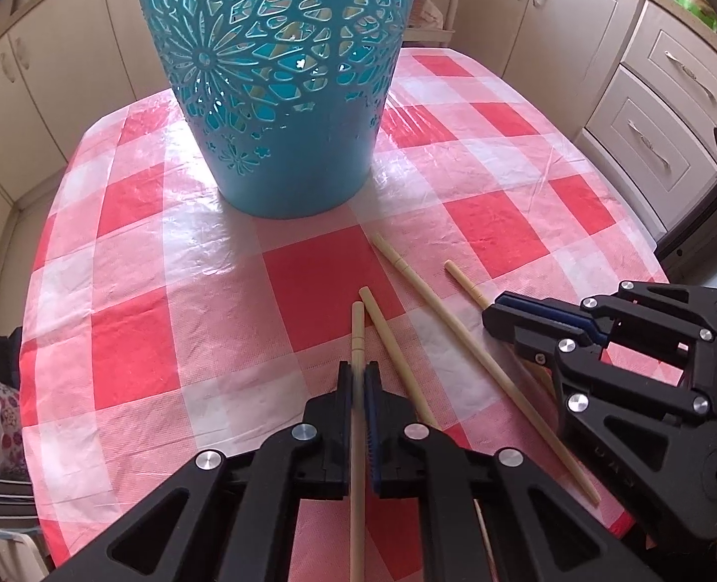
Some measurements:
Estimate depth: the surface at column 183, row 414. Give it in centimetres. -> roughly 11.3 centimeters
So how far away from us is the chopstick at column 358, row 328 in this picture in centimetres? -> roughly 13.9 centimeters
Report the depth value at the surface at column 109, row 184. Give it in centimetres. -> roughly 17.1 centimeters
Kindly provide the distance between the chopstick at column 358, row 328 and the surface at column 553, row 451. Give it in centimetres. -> roughly 11.9 centimeters
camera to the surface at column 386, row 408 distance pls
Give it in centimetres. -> roughly 9.1 centimeters
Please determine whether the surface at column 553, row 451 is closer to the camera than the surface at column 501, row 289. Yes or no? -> yes
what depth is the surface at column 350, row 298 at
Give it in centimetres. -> roughly 14.8 centimeters
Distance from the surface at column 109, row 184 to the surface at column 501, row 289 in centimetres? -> roughly 28.7 centimeters
